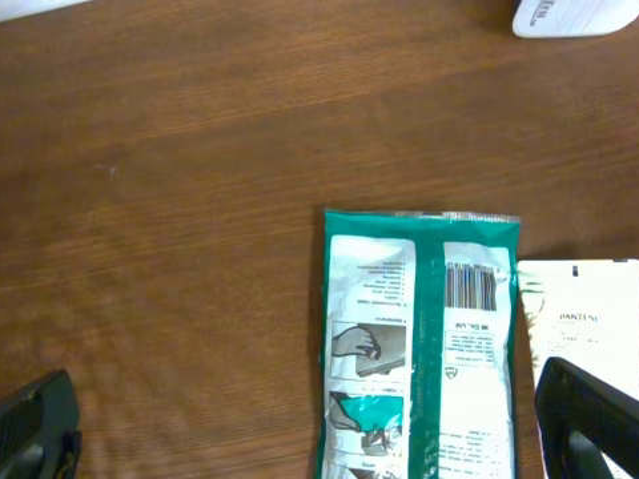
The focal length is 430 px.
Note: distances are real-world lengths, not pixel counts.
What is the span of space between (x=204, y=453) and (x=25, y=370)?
15.7 centimetres

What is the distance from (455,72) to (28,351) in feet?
1.350

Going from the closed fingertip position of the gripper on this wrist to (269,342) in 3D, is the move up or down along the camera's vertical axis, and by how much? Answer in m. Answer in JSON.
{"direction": "down", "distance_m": 0.044}

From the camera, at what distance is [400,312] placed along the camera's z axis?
30.6 cm

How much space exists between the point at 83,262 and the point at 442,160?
0.300m

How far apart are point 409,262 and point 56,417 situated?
25.8 centimetres

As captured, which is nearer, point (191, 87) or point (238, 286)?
point (238, 286)

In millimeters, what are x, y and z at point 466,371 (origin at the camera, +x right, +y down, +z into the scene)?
(99, 90, 298)

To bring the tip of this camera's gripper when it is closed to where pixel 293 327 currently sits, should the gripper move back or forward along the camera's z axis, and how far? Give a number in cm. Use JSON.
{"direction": "forward", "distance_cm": 23.0}

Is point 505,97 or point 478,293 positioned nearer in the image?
point 478,293

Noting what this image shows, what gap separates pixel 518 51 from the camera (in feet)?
1.182

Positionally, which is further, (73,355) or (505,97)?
(505,97)

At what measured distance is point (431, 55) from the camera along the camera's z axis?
1.191 feet

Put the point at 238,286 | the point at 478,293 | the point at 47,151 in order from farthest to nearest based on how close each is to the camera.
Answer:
1. the point at 47,151
2. the point at 238,286
3. the point at 478,293

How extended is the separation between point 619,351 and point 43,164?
18.00 inches

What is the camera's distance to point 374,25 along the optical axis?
1.216ft

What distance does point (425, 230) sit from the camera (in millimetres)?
323

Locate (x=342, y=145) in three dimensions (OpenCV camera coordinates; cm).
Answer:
(1.8, -7.6, 35.1)

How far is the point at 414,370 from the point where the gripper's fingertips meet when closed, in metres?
0.224

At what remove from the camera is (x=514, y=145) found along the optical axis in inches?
13.58

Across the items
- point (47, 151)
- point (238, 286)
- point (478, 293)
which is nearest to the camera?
point (478, 293)

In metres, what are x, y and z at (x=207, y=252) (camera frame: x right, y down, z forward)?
(-0.089, 0.010, 0.338)

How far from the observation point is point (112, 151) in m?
0.359

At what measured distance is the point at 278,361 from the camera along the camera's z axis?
1.051 ft

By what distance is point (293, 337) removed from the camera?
1.061 feet

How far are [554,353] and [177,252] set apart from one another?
278 mm

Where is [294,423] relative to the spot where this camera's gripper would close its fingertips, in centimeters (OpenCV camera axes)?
(-1.2, 10.0, 21.7)
